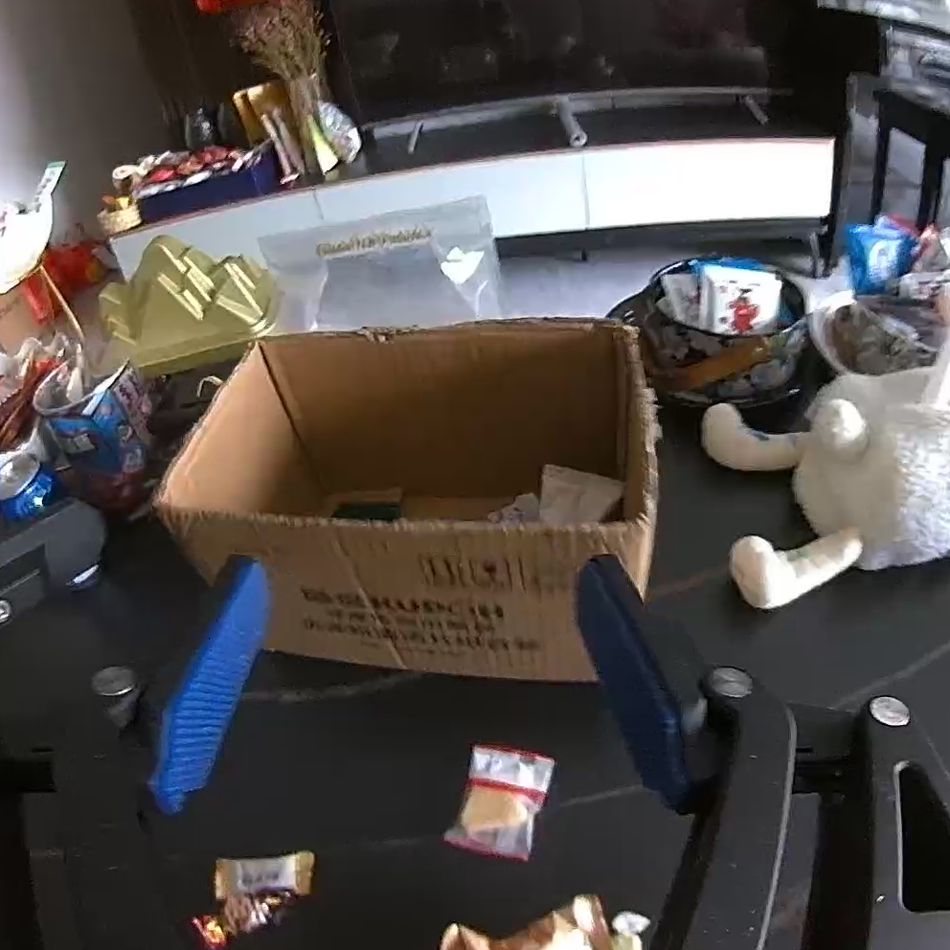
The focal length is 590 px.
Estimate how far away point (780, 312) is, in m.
0.434
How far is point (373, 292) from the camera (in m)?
0.503
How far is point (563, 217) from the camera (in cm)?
133.3
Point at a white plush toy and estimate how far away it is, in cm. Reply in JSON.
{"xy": [926, 463], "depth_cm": 25.4}
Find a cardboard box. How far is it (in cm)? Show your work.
Position in the image: (452, 420)
Opposite edges: (401, 666), (411, 330)
Size in the image = √((411 − 401)² + (666 − 330)²) = 336 px
Physical size ≈ 19.7 cm
Distance from the camera = focal length × physical size / size in the image = 590 × 19.7 / 336 = 34.6 cm
